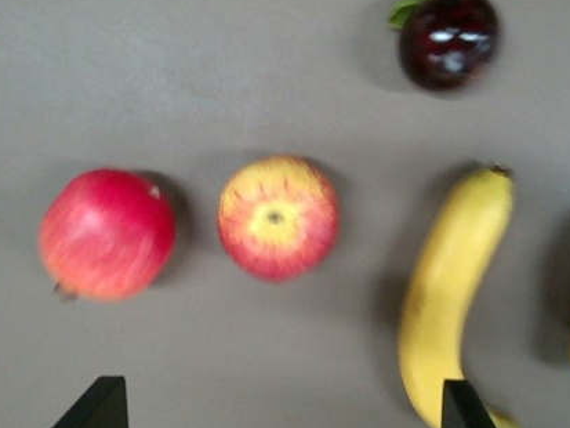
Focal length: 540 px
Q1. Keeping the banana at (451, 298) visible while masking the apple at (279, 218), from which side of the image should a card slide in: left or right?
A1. left

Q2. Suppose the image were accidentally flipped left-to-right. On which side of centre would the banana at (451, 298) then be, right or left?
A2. left

